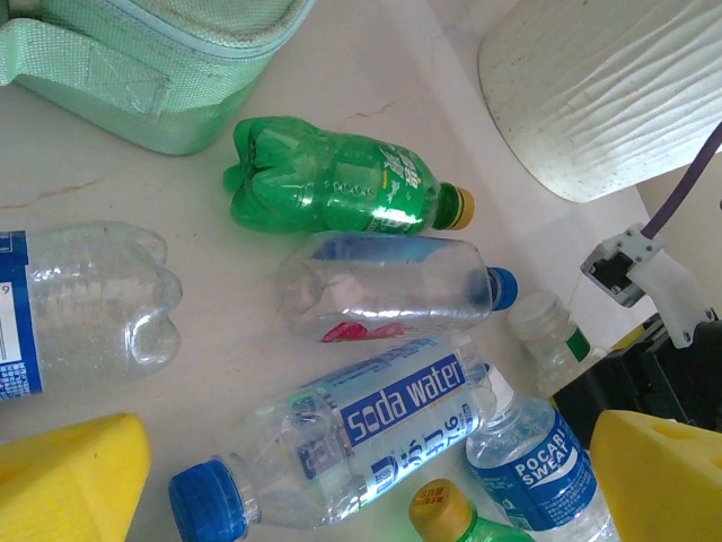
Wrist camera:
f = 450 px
Which way would a fan aimed from the blue label at pixel (547,486) at the blue-capped bottle at pixel (329,446) push the air, left or right as seen by the camera?
left

Which way, left or right, is the correct direction to pan the camera to centre the blue label at pixel (547,486)?
right

If y counts upward from the bottom of the image, does max(y of the green bottle at pixel (307,177), y of the blue label at pixel (547,486)) equal the y of the green bottle at pixel (307,177)?
yes

